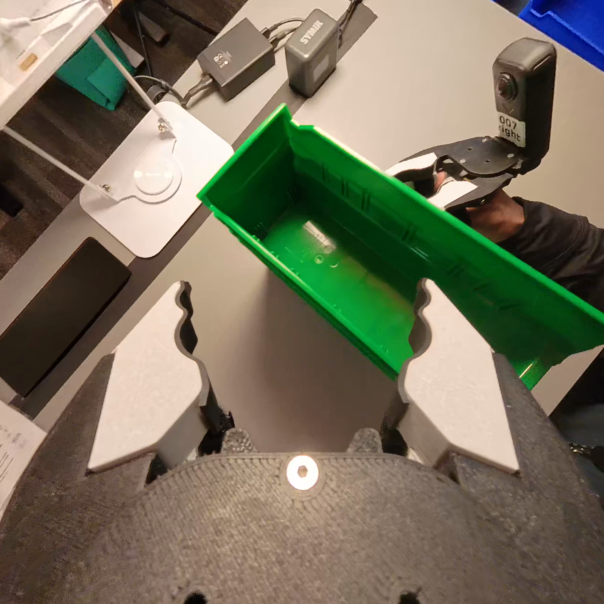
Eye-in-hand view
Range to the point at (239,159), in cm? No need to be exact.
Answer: 21
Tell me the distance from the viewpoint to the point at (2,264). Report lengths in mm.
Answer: 1361
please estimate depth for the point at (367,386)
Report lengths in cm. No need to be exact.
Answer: 37
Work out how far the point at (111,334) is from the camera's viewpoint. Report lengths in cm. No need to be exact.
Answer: 39
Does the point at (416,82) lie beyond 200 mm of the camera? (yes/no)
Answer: yes
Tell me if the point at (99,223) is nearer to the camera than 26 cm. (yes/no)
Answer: no
